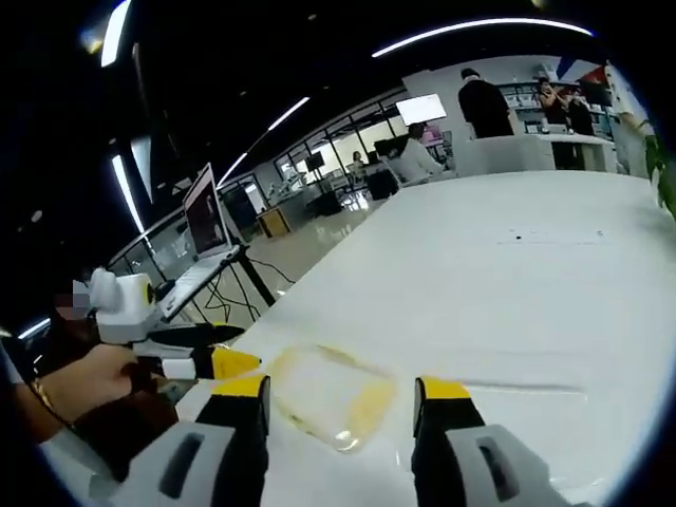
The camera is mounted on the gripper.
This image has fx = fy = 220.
> I'd like the distance from the camera to the stand at x=256, y=277. A rough figure will do.
0.7 metres.
> When you look at this photo, can you tell me which of the two, the spot at x=165, y=198 or the spot at x=505, y=301, is positioned farther away from the camera that took it?
The spot at x=165, y=198.
> Which is farther away in this picture, the spot at x=305, y=364 or the spot at x=370, y=126?
The spot at x=370, y=126.
> The spot at x=179, y=288 nearer to the lens than the spot at x=296, y=139?
Yep.
